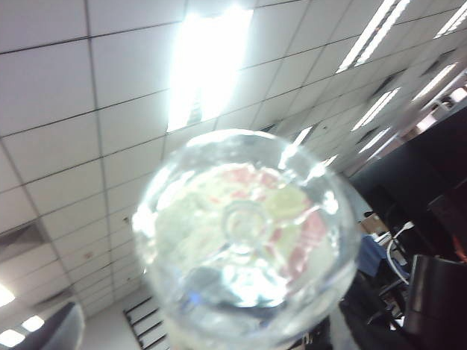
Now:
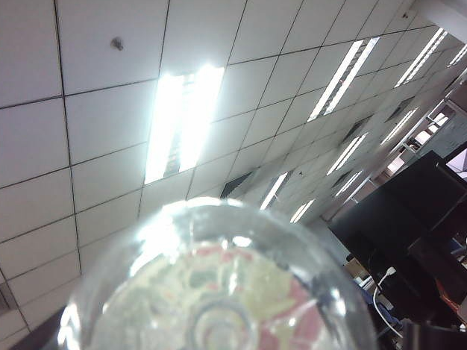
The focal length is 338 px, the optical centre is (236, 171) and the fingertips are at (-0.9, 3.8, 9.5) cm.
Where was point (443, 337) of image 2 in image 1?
[449, 270]
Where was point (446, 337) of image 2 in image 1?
[452, 270]
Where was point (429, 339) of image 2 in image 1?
[435, 270]
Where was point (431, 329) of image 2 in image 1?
[439, 262]
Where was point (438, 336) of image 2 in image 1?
[444, 269]
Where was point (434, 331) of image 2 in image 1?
[442, 264]
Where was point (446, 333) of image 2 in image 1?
[453, 266]
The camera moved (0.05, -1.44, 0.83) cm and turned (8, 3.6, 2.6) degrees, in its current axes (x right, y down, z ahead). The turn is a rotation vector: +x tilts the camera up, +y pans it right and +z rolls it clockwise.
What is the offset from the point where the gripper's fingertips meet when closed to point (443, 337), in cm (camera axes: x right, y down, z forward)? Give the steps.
In image 1: (449, 270)
Lens distortion: small
With the camera's turn undone = (449, 270) rotated by (-8, -3.6, -2.6) degrees = (435, 309)
Shift in y = 309 - 337 = -28 px
Pixels from centre = 309 - 171 = 138 px
Depth = (focal length * move down - pixels from centre * move ahead) / shift = (338 * (-1.44) - 138 * 0.83) / (-28) = (-486.72 - 114.54) / (-28) = -601.26 / (-28) = 21.5 cm
Right of the camera = (x - centre x) * depth / focal length = (443 - 236) * 21.5 / 338 = 13.2 cm
Down from the camera = (y - centre y) * depth / focal length = (337 - 171) * 21.5 / 338 = 10.6 cm
Offset = (right, down, depth) - fingertips = (13.2, 10.6, 21.5) - (-0.9, 3.8, 9.5) = (14.1, 6.8, 12.0) cm
Between the fingers? no
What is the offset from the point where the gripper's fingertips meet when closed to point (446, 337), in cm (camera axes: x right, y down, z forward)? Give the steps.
In image 1: (452, 270)
Lens distortion: small
With the camera's turn undone = (452, 270) rotated by (-8, -3.6, -2.6) degrees = (438, 309)
Shift in y = 309 - 337 = -28 px
Pixels from centre = 309 - 171 = 138 px
Depth = (focal length * move down - pixels from centre * move ahead) / shift = (338 * (-1.44) - 138 * 0.83) / (-28) = (-486.72 - 114.54) / (-28) = -601.26 / (-28) = 21.5 cm
Right of the camera = (x - centre x) * depth / focal length = (446 - 236) * 21.5 / 338 = 13.4 cm
Down from the camera = (y - centre y) * depth / focal length = (337 - 171) * 21.5 / 338 = 10.6 cm
Offset = (right, down, depth) - fingertips = (13.4, 10.6, 21.5) - (-0.9, 3.8, 9.5) = (14.3, 6.8, 12.0) cm
Between the fingers? no
